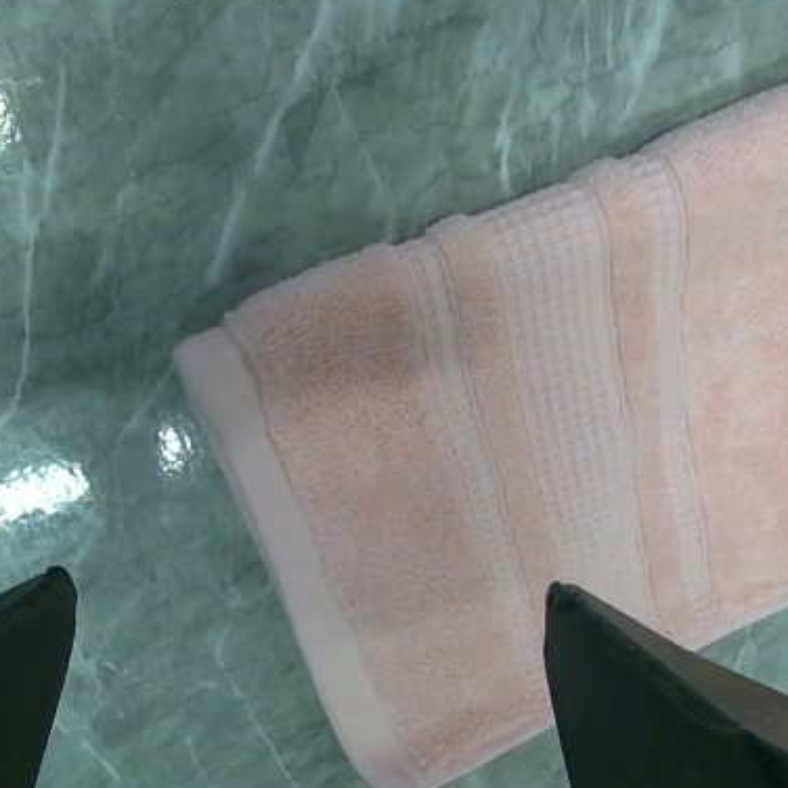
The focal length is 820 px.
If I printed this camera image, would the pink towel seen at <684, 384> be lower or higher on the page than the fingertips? higher
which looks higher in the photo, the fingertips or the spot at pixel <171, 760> the fingertips
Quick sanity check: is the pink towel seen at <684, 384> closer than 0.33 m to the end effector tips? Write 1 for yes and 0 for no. 1
